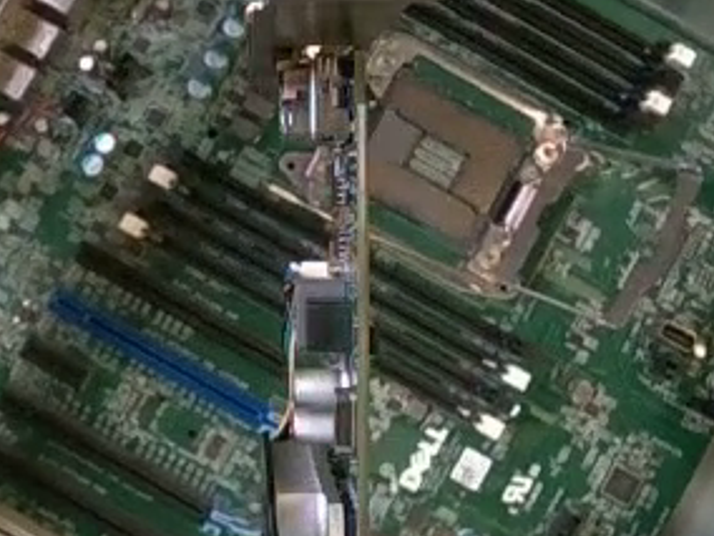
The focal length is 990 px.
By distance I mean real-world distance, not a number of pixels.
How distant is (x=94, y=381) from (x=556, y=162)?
0.192 metres

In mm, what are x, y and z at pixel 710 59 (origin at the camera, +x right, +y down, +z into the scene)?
(135, -81, 395)

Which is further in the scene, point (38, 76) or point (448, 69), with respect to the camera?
point (448, 69)

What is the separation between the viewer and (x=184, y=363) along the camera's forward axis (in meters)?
0.365

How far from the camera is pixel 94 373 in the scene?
36.7 centimetres

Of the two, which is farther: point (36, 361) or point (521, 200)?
point (521, 200)

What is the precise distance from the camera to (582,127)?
1.276ft

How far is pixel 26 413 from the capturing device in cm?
36.0

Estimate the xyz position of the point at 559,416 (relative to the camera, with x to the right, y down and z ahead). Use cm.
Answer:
(7.4, 5.5, 38.4)

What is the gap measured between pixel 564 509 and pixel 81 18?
10.10 inches

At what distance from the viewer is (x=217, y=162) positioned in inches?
14.66

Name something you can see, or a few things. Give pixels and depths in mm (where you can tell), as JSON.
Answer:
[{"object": "motherboard", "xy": [192, 99], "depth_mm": 372}, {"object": "gpu", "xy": [323, 356]}]

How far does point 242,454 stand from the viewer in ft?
1.225

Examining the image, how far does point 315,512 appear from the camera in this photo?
0.132 meters

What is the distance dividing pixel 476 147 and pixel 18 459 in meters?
0.208

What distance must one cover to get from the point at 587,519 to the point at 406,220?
0.129 metres

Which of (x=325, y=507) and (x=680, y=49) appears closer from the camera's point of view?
(x=325, y=507)

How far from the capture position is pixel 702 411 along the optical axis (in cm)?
38.6
